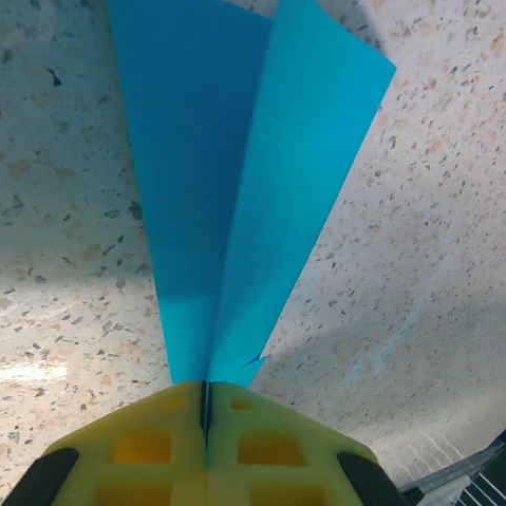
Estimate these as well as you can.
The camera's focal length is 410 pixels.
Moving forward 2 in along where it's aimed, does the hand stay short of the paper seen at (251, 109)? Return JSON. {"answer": false}
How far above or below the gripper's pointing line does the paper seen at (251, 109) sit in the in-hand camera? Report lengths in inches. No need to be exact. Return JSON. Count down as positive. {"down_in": -2}
